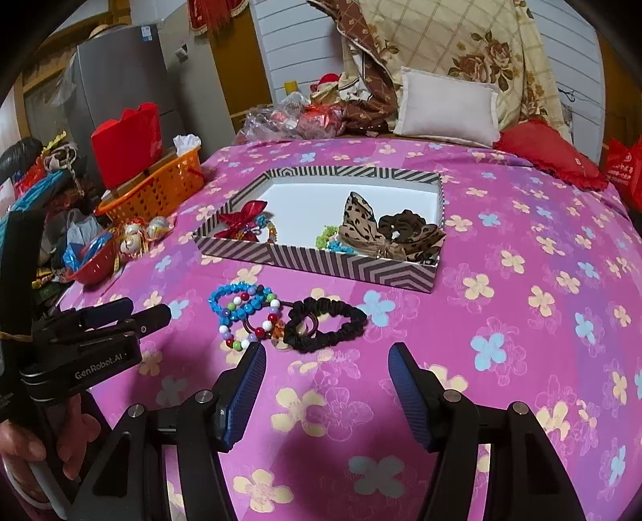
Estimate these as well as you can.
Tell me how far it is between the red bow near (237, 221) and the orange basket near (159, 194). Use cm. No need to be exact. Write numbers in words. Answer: Thirty-two centimetres.
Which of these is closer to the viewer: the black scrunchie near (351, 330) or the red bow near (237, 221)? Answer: The black scrunchie.
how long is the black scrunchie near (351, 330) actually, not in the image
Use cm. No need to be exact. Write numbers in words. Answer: Seven centimetres.
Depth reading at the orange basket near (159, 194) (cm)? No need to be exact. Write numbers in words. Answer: Forty-eight centimetres.
